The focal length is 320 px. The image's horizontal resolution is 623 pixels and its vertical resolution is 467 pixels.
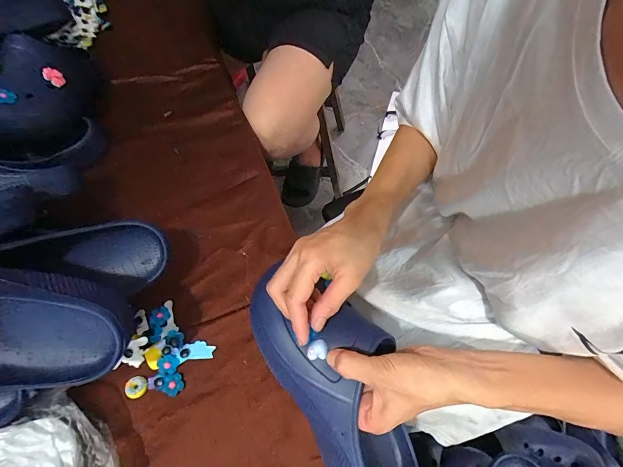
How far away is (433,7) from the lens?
5.775 ft

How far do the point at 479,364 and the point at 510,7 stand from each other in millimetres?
278

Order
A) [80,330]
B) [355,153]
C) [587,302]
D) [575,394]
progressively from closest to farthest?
1. [587,302]
2. [575,394]
3. [80,330]
4. [355,153]

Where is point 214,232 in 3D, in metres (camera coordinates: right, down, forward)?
(-0.145, -0.002, 0.476)

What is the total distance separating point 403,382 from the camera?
25.3 cm

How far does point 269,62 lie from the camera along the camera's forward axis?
63.5 cm

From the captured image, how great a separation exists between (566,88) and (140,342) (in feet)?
1.55

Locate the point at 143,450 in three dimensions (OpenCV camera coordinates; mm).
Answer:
(-193, 248, 365)

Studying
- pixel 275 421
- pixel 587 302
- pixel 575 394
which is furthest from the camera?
pixel 275 421

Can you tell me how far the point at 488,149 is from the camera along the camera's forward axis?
0.880 ft

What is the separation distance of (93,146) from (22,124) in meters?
0.09

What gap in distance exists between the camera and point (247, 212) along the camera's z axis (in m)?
0.48

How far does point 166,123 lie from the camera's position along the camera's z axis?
57.9 centimetres

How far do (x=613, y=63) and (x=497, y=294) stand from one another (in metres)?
0.20

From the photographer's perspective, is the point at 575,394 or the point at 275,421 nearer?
the point at 575,394

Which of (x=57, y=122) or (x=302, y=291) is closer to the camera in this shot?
(x=302, y=291)

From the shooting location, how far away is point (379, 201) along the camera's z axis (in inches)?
12.76

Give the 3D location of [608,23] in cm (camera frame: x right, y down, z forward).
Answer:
(15.3, -10.8, 16.4)

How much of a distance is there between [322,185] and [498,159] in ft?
3.20

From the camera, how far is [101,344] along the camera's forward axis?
1.010 feet

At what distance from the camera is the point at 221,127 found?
563mm

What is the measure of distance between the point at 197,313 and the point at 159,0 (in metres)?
0.82

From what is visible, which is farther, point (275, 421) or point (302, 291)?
point (275, 421)
